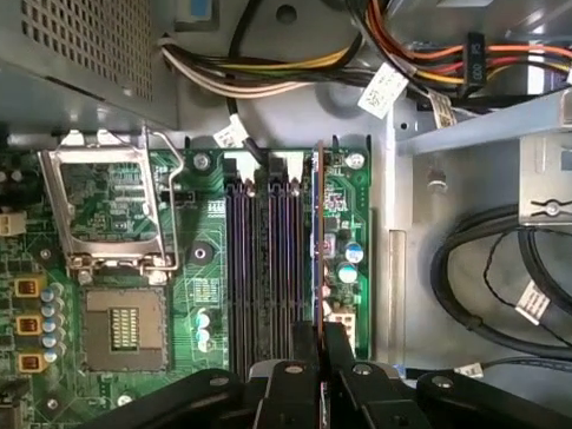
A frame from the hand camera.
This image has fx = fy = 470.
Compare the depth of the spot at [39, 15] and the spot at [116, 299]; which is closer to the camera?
the spot at [39, 15]
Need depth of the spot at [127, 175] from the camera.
8.6 inches
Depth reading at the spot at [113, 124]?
7.0 inches
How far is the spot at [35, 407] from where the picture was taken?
9.0 inches
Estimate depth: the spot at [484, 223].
8.9 inches
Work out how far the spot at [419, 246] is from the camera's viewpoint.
9.3 inches
